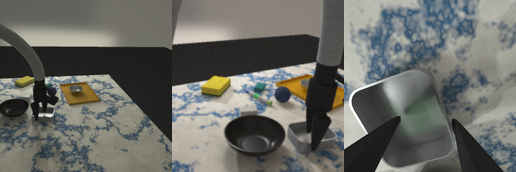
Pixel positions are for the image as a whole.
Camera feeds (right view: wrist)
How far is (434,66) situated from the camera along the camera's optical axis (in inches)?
4.57

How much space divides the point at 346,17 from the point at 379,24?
0.036 m

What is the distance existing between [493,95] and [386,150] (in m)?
0.152

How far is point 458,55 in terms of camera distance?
11.1 cm

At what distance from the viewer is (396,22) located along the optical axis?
0.352 ft

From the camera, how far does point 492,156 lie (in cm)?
14.4

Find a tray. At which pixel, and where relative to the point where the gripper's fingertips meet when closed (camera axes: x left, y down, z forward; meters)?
(416, 113), offset (0.013, -0.006, 0.007)

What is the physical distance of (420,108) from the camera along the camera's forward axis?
0.128m

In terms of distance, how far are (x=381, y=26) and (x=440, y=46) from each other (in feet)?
0.220

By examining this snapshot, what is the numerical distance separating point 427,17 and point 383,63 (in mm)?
71

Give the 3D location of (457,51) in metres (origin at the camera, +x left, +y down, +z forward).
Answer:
(-0.031, -0.039, 0.110)

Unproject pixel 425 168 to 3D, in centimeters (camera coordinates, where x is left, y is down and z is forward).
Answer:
(0.7, 13.3, 15.9)

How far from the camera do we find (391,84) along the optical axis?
0.123 metres

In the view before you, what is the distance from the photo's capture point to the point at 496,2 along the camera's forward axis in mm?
95

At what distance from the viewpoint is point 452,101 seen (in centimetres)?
12.6
